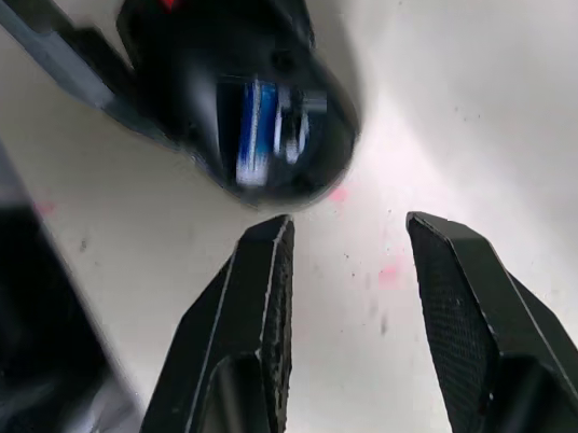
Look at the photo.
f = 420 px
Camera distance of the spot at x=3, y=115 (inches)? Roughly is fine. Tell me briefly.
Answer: 7in.
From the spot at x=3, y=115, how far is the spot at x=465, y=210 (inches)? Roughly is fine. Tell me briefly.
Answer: roughly 8in
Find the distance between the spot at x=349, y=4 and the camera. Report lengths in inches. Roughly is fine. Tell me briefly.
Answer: About 6in.
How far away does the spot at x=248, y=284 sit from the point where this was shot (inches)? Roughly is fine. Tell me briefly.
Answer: Somewhere near 3in.
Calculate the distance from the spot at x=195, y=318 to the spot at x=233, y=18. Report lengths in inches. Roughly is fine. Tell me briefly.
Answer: ~4in
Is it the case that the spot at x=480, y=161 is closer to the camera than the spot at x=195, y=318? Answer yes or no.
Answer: No
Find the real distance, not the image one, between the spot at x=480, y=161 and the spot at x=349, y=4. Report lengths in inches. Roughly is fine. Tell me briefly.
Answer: Around 3in.
